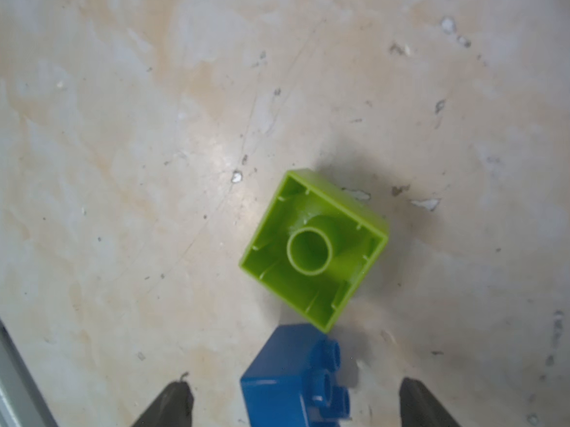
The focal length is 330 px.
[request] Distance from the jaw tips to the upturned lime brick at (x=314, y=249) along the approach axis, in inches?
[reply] 0.8 in
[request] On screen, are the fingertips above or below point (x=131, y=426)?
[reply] above
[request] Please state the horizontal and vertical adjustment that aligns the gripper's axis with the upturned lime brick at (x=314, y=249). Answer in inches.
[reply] 0.2 in to the right / 1.2 in up
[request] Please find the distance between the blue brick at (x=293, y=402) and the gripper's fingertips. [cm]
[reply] 0.6 cm
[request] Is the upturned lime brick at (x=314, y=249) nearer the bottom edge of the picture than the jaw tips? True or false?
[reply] false
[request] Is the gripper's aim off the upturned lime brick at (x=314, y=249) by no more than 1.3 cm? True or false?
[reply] false
